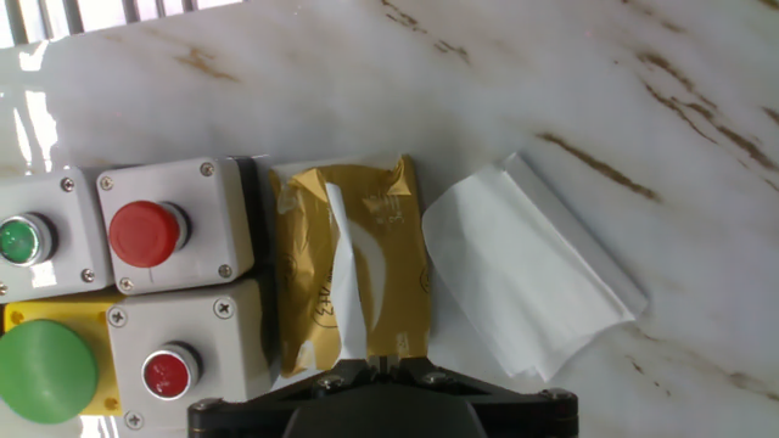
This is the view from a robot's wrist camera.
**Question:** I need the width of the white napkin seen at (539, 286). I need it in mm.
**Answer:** Approximately 94mm.

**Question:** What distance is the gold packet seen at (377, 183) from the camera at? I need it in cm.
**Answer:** 32.3cm or so.

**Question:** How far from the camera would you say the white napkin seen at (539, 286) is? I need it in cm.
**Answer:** Approximately 35.8cm.

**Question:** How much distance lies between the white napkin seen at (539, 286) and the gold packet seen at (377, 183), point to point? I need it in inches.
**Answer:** That's roughly 5.0in.

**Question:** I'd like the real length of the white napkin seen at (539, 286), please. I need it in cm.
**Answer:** Roughly 13.6cm at its longest.

